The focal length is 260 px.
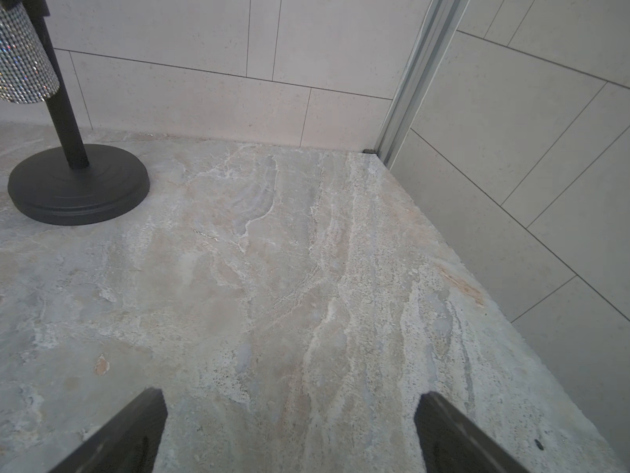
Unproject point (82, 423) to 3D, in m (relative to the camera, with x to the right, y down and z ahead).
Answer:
(-0.129, 0.097, 0.132)

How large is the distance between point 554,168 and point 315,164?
268mm

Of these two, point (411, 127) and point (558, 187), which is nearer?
point (558, 187)

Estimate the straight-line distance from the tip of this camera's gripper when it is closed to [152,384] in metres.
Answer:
0.115

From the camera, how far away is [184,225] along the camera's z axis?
10.06 inches

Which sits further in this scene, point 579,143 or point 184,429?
point 579,143

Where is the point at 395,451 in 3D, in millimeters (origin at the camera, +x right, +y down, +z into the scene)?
(49, 124, 164)

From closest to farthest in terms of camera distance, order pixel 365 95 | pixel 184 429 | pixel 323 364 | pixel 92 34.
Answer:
pixel 184 429, pixel 323 364, pixel 92 34, pixel 365 95

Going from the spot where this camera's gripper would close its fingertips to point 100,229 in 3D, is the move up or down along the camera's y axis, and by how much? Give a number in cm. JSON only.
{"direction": "up", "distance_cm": 5.9}

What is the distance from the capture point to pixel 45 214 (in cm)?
21.3

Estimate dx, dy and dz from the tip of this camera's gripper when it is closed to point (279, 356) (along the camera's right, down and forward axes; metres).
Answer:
(-0.018, 0.027, 0.094)

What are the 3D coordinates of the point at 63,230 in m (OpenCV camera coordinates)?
(-0.226, -0.005, 0.218)

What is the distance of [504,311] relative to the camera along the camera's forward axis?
31.6 cm

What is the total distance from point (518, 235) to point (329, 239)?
20.3cm

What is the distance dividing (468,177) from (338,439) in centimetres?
32.9

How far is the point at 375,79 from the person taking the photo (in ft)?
1.429

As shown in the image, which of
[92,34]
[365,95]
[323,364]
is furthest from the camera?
[365,95]

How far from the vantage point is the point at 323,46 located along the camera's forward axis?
1.265 ft

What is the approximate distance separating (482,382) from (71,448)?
0.272 meters

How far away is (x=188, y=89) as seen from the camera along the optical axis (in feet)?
1.191

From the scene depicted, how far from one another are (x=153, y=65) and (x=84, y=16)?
2.99 inches

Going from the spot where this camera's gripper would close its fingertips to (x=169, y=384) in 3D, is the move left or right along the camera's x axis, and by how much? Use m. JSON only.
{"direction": "left", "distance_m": 0.084}

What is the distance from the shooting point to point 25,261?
0.190 metres

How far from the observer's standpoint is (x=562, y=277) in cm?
27.2

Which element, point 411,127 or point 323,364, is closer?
point 323,364

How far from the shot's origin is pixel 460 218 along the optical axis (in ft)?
1.222

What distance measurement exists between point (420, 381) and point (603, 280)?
0.184 metres
